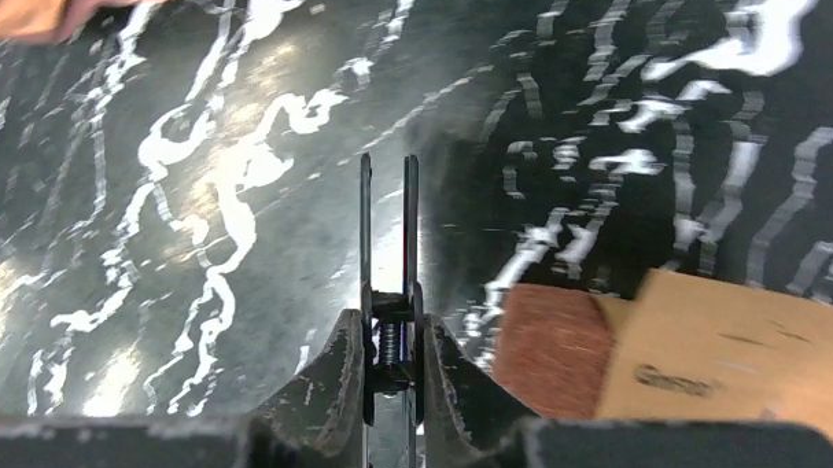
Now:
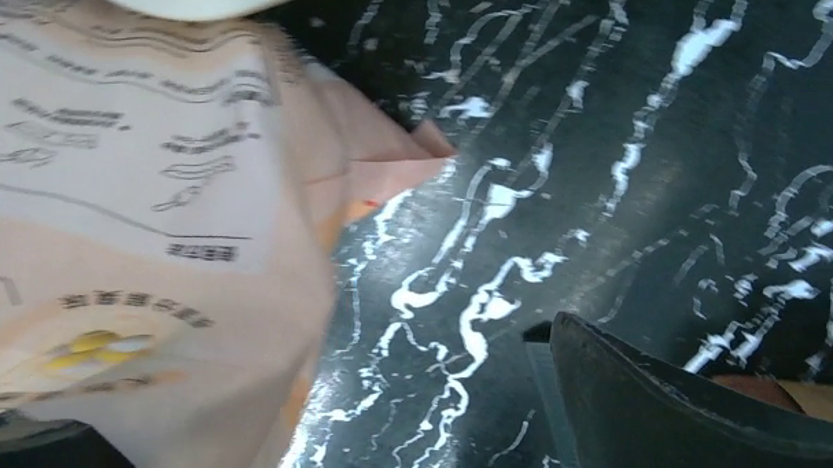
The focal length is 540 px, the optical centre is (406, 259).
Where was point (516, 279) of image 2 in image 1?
[285, 128]
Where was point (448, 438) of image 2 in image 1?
[211, 365]
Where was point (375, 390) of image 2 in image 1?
[123, 285]
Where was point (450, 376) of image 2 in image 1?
[211, 269]
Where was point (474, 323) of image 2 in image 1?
[238, 190]
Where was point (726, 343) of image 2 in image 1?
[551, 239]
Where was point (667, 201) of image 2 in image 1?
[464, 22]
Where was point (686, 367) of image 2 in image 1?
[501, 276]
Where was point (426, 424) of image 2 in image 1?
[183, 342]
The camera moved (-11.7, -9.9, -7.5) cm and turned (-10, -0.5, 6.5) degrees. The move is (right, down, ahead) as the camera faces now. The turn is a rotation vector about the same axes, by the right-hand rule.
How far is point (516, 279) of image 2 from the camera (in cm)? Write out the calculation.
In image 1: (285, 128)
Lens distortion: small
Corrected for the turn = (285, 128) rotated by (10, 0.5, -6.5) degrees = (263, 39)
Disparity in x = 263 - 516 = -253 px
Pixels from centre = 263 - 406 = -143 px
Depth = (focal length * move right - pixels from centre * move ahead) / disparity = (540 * (-11.7) - (-143) * (-7.5)) / (-253) = (-6318 - 1072.5) / (-253) = -7390.5 / (-253) = 29.2 cm
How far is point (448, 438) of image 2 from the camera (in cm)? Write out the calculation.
In image 1: (211, 365)
Lens distortion: small
Corrected for the turn = (211, 365) rotated by (10, 0.5, -6.5) degrees = (228, 290)
Disparity in x = 228 - 448 = -220 px
Pixels from centre = 228 - 406 = -178 px
Depth = (focal length * move right - pixels from centre * move ahead) / disparity = (540 * (-11.7) - (-178) * (-7.5)) / (-220) = (-6318 - 1335) / (-220) = -7653 / (-220) = 34.8 cm
